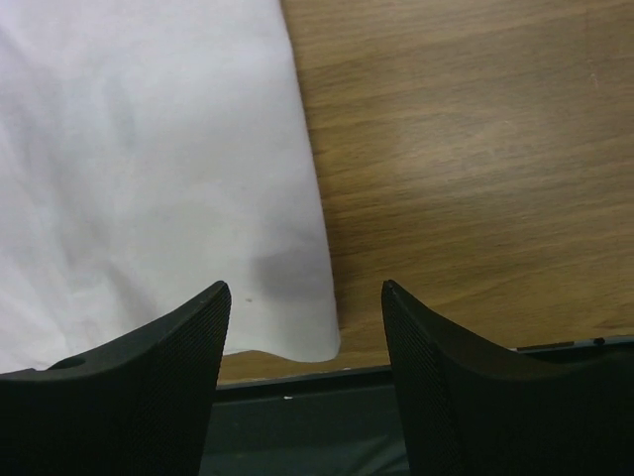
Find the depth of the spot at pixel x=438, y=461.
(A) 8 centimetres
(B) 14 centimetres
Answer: A
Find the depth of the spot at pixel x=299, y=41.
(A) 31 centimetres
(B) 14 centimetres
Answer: B
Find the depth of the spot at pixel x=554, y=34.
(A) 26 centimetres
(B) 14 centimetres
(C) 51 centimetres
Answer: B
